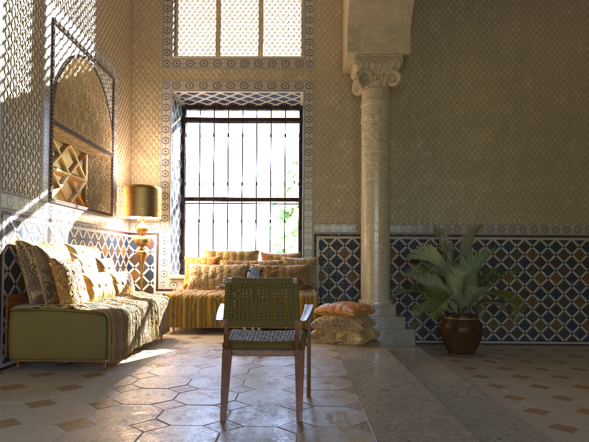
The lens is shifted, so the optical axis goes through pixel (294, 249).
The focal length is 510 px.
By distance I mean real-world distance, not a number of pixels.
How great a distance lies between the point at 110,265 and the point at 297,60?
5890mm

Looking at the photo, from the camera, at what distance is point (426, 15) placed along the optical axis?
428 inches

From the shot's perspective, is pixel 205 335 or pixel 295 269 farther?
pixel 295 269

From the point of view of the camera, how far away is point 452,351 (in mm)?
9304

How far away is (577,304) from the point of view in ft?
35.1

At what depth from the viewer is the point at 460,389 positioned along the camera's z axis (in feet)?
20.1

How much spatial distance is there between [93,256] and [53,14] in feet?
11.7

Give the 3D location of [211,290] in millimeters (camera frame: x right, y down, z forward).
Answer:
(-1609, 802, 9860)

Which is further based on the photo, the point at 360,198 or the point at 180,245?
the point at 180,245

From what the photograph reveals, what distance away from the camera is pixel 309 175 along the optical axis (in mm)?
10811

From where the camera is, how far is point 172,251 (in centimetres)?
1099

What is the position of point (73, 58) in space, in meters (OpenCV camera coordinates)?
(-3.49, -3.02, 8.05)

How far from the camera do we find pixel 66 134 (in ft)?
26.4

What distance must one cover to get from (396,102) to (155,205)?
5.45 metres

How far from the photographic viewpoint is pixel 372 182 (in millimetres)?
9886

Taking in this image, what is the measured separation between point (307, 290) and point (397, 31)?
207 inches

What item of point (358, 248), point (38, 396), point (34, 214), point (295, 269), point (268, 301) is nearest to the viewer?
point (268, 301)

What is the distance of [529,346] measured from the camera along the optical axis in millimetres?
10584

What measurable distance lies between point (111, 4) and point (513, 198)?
892 cm

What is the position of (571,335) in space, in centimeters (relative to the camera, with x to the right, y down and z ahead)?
(581, 181, 1068)

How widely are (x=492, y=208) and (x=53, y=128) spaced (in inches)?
332

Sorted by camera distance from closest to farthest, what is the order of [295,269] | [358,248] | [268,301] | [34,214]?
[268,301], [34,214], [295,269], [358,248]

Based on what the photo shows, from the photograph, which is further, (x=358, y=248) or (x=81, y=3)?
(x=358, y=248)
